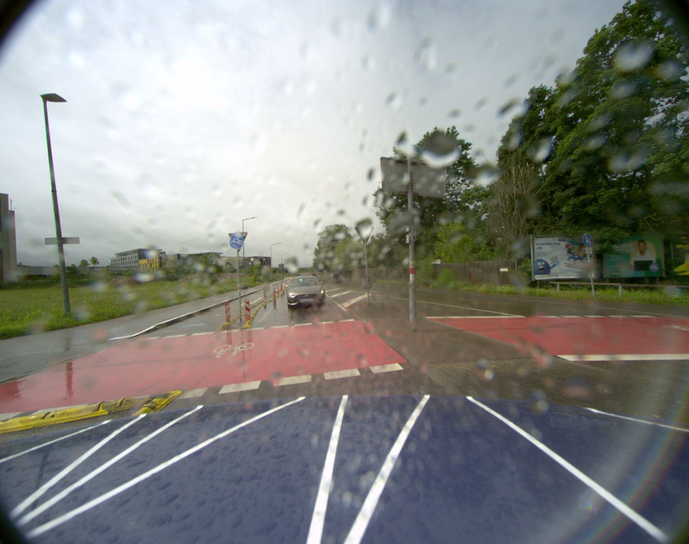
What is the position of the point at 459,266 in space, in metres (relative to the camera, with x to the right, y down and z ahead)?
(8.93, -0.66, 19.04)

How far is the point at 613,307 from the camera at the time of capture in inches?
367

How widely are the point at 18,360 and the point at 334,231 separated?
5418cm

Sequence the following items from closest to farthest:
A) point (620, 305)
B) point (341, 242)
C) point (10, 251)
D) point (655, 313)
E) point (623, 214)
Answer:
1. point (655, 313)
2. point (620, 305)
3. point (623, 214)
4. point (341, 242)
5. point (10, 251)

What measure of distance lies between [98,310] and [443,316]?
51.7ft

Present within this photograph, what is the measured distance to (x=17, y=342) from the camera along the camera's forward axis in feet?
22.9

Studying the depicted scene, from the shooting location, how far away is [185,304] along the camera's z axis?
14.6m

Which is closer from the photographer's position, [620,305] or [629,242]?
[620,305]

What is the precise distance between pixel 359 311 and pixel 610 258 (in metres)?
16.2

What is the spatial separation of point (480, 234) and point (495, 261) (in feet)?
16.2

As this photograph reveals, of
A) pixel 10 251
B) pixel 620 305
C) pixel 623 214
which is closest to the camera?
pixel 620 305

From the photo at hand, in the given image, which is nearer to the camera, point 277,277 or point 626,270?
point 626,270

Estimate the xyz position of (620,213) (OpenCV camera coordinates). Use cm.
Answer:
(1497, -336, 1318)

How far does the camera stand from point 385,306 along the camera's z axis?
998 centimetres

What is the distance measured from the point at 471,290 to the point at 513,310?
303cm

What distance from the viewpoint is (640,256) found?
47.5 feet

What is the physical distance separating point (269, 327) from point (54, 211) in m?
8.99

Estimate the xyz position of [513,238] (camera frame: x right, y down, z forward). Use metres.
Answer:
(10.67, -2.31, 15.35)

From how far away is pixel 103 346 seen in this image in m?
6.50

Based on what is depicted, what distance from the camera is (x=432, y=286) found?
2140cm

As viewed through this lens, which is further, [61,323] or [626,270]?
[626,270]

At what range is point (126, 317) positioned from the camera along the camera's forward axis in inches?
405

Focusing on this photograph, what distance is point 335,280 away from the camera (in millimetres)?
36831
